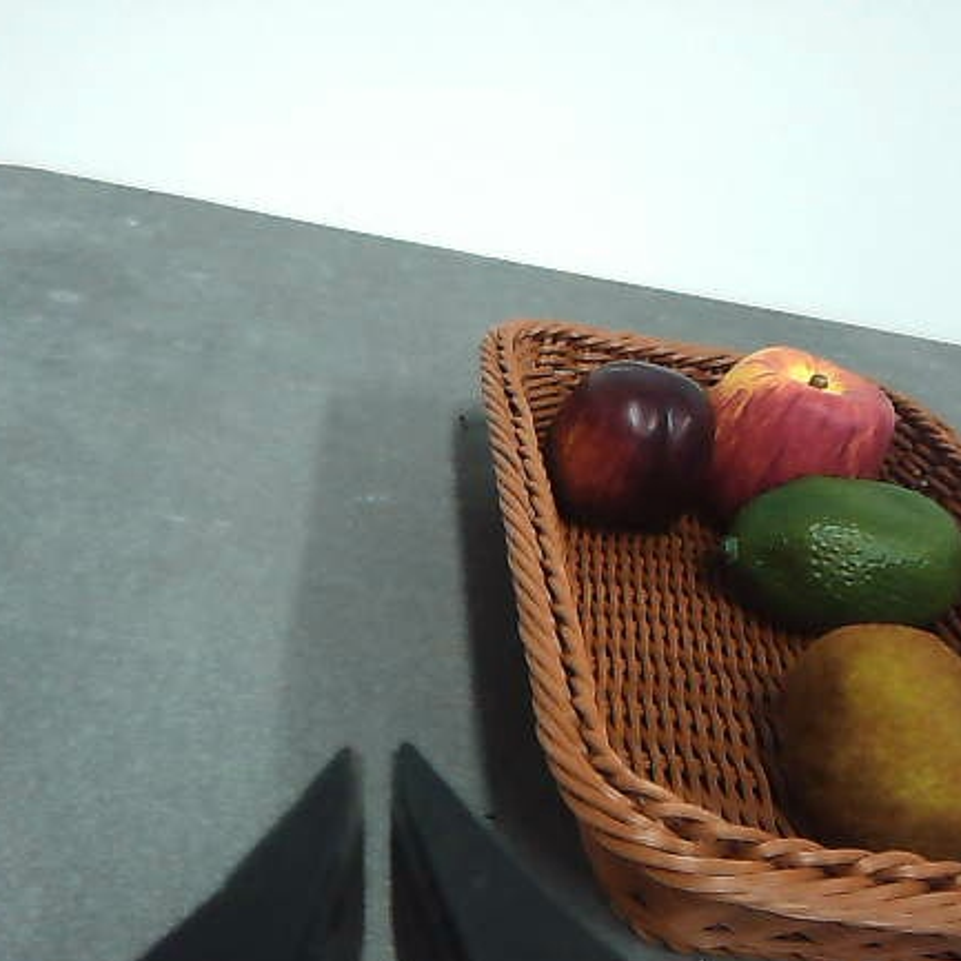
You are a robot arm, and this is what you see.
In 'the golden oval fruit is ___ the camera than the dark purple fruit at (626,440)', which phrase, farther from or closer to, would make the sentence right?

closer to

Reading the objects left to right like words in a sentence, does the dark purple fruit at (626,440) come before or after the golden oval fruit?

before

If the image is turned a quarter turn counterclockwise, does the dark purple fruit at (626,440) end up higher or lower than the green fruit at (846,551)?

lower

